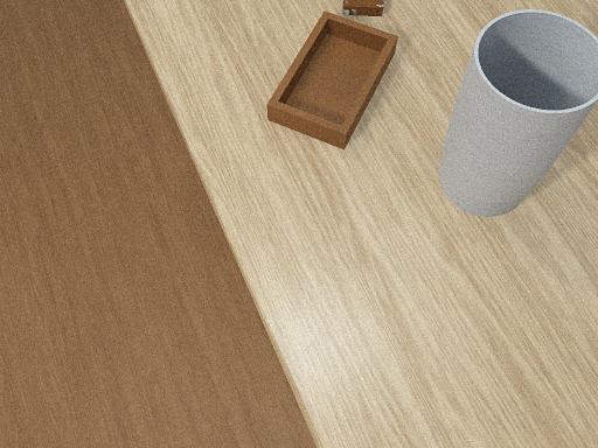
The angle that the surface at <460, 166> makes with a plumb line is 3°.
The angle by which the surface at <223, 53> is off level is 0°.
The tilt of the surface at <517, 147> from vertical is 1°.
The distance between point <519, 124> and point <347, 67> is 238 millimeters.
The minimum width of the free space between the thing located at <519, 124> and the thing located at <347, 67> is 82 millimeters.
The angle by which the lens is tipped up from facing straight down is 27°.
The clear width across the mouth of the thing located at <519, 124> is 87 millimeters.
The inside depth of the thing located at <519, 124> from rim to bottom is 149 millimeters.
